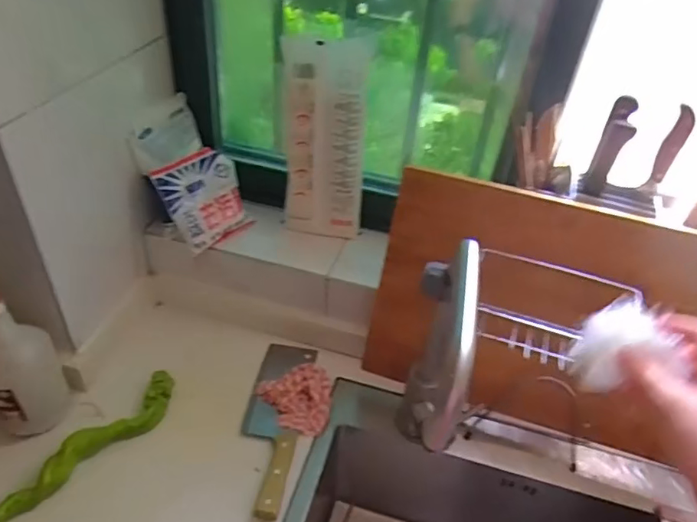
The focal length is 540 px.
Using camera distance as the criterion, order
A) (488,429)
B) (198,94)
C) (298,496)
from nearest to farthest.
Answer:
1. (298,496)
2. (488,429)
3. (198,94)

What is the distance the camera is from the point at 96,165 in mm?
706

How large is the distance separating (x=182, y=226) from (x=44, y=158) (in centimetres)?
21.4

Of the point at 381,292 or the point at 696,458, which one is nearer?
the point at 696,458

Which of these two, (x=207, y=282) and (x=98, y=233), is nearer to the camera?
(x=98, y=233)

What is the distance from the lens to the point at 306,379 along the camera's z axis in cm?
79.3

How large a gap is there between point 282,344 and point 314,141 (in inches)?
12.68

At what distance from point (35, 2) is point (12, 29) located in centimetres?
4.7

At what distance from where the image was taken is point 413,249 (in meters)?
0.707

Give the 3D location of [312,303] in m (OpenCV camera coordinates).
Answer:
(-0.055, 0.064, 0.820)

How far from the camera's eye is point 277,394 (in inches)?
30.72

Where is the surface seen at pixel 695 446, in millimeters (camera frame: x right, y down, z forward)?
(231, 124, 363)

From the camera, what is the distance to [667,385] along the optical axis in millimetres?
394

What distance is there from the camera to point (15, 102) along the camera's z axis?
0.552 meters

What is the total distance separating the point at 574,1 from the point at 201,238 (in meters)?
0.576

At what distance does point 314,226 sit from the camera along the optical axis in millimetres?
857

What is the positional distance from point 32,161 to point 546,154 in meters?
0.607

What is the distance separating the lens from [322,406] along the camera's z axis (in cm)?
76.9

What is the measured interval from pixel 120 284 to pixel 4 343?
0.214m

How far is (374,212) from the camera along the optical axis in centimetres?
87.5

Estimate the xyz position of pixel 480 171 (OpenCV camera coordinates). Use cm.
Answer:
(22.6, -15.4, 93.2)

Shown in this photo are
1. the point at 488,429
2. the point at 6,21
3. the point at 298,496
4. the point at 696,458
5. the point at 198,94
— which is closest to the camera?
the point at 696,458

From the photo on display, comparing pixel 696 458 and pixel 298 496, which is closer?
pixel 696 458
